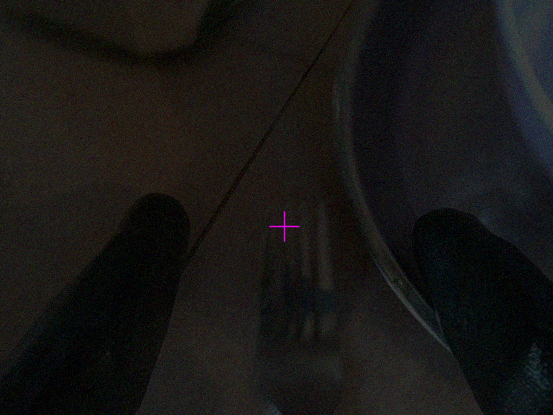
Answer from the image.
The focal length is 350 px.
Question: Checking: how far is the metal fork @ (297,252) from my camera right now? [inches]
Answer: 4.6 inches.

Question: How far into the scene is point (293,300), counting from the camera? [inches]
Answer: 4.2 inches.

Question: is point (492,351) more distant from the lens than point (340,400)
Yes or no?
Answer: No.

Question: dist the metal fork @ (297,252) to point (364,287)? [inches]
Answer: 0.9 inches.

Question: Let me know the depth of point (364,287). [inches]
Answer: 4.3 inches.

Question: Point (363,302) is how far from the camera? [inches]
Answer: 4.2 inches.

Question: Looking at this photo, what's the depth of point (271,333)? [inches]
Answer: 4.1 inches.

